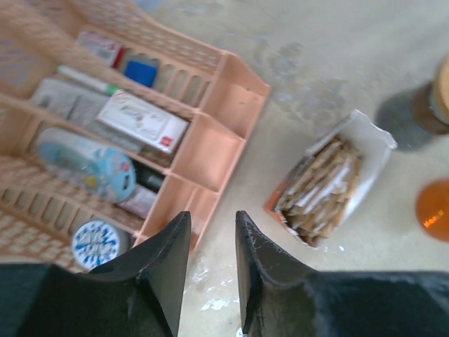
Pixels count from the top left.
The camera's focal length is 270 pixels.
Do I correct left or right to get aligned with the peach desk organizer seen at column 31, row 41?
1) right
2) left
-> 2
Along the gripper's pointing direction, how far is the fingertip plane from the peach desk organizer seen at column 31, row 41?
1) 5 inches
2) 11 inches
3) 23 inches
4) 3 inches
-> 2
